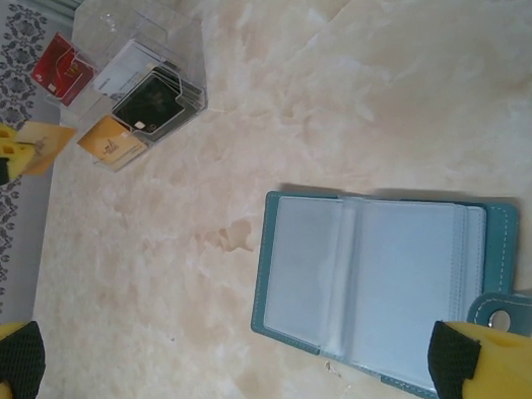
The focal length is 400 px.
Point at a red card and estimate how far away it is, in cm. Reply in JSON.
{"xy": [62, 70], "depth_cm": 44.9}
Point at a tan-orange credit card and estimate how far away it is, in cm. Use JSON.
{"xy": [47, 143], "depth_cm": 40.7}
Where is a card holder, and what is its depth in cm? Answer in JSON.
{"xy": [377, 283], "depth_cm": 23.0}
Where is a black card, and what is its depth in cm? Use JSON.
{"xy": [153, 106], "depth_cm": 40.6}
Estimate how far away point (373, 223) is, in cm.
23.8
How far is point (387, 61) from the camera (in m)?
0.255
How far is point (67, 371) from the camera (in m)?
0.550
